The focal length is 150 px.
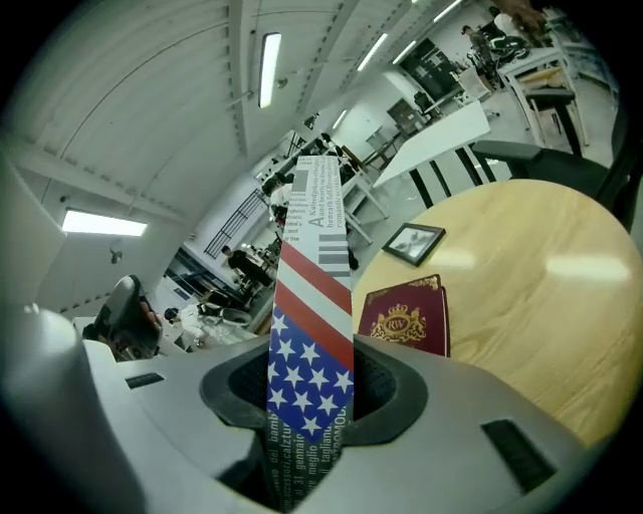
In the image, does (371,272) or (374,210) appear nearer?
(371,272)

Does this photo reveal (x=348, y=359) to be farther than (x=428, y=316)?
No

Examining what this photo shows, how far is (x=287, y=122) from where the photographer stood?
105.18 inches

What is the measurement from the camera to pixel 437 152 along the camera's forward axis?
0.48 meters

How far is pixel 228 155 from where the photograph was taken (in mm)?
2235

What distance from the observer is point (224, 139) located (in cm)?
181.7

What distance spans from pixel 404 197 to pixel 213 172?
3.26m

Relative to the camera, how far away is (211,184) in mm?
2444

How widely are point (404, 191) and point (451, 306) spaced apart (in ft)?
7.62

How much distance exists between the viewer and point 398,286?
0.28m

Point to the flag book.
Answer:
[312,302]

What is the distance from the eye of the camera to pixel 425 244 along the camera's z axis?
0.33 m

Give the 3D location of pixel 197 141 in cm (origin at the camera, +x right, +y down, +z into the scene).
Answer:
(-164.1, -154.5, 138.8)

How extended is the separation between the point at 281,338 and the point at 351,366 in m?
0.04

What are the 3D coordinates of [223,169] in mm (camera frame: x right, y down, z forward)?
(-1895, -1714, 2438)

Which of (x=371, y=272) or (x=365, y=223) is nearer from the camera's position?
(x=371, y=272)

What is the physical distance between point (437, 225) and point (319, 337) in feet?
1.44

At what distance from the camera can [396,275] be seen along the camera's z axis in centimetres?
36.9

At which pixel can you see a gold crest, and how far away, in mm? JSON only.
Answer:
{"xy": [407, 316], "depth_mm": 226}
